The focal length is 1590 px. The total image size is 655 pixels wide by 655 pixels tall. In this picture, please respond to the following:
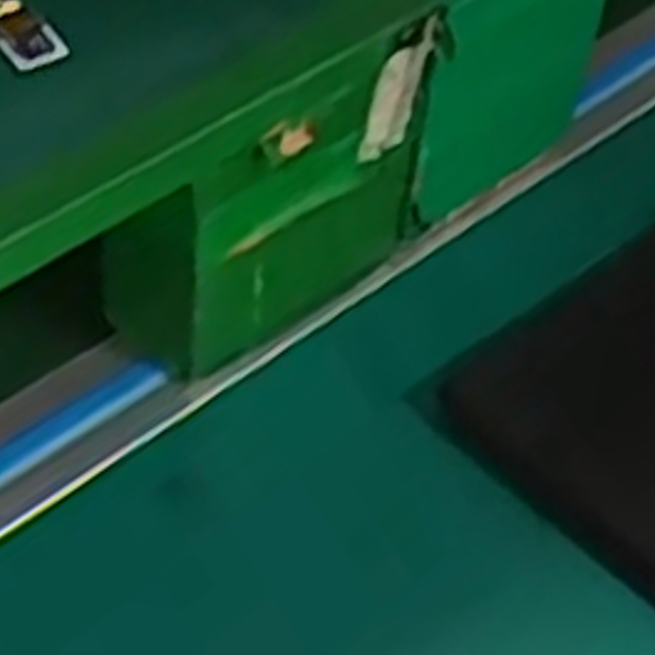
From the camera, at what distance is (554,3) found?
1.707ft

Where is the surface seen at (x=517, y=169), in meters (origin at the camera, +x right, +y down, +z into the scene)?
(0.067, -0.056, 0.562)

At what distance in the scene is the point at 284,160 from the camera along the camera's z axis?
45.3 cm

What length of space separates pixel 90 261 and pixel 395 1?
5.04 inches

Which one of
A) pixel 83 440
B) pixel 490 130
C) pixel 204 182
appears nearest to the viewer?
pixel 204 182

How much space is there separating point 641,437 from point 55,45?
20.7 centimetres

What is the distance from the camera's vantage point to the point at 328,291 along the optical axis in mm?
517

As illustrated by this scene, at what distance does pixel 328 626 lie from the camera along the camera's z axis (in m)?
0.440

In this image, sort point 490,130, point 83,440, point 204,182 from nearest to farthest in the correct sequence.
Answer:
point 204,182, point 83,440, point 490,130

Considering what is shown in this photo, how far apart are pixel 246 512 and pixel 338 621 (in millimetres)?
44

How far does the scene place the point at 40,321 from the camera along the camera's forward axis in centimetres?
49.5

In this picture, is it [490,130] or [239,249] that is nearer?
[239,249]

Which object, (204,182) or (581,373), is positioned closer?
(204,182)

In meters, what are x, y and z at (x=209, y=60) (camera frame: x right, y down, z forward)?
(-0.033, -0.075, 0.443)

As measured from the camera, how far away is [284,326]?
0.508 m

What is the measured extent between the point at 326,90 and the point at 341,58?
0.010 m

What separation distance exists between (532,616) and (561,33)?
197 mm

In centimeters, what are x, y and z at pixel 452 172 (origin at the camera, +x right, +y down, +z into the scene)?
(4.2, -5.2, 53.5)

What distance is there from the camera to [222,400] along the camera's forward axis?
494 mm

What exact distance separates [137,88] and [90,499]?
0.120 m

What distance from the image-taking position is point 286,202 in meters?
0.466

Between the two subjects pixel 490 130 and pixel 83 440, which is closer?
pixel 83 440

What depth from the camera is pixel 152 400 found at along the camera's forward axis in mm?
491
